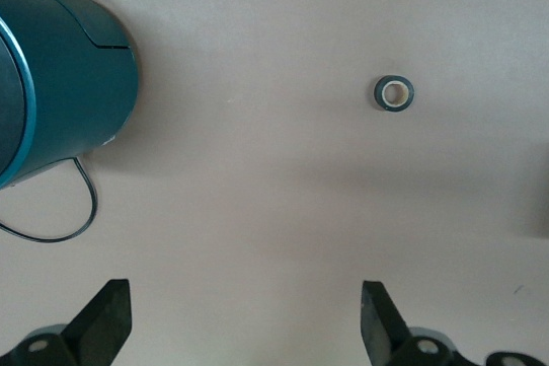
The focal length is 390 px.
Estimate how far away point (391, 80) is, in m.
0.567
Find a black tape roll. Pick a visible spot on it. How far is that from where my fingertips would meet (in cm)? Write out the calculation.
Where the fingertips would meet: at (245, 307), depth: about 16.4 cm
Black tape roll: at (405, 97), depth: about 57.0 cm
Ahead = object depth - fingertip depth = 57.0 - 16.4 = 40.6 cm
Right of the fingertips: about 20.7 cm
Down from the fingertips: about -15.0 cm
Straight-line distance = sqrt(ahead^2 + right^2 + down^2) = sqrt(40.6^2 + 20.7^2 + (-15.0)^2) = 48.0 cm
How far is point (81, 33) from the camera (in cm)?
44.0
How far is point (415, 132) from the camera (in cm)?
59.3
